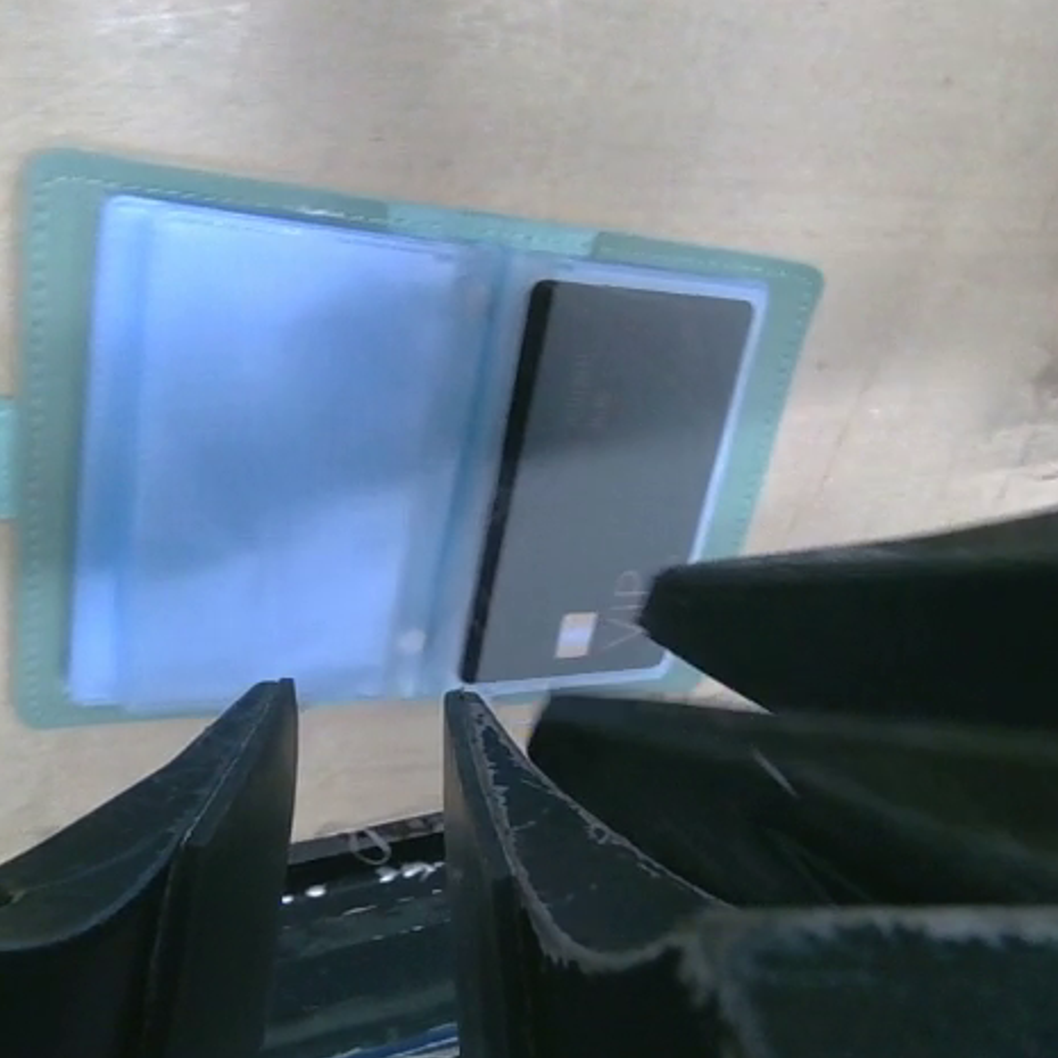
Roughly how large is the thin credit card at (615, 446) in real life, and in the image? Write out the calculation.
Real span ≈ 8.8 cm
Edges: (573, 673), (645, 288)
Span in pixels = sqrt((645 - 573)^2 + (673 - 288)^2) = 392 px
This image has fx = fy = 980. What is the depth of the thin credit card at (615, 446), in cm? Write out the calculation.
Distance from the camera = focal length * real span / span in pixels = 980 * 8.8 / 392 = 22.0 cm
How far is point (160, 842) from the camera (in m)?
0.085
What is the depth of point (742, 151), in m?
0.194
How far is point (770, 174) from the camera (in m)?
0.199
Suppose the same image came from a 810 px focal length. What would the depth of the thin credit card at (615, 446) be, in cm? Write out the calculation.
Distance from the camera = focal length * real span / span in pixels = 810 * 8.8 / 392 = 18.2 cm
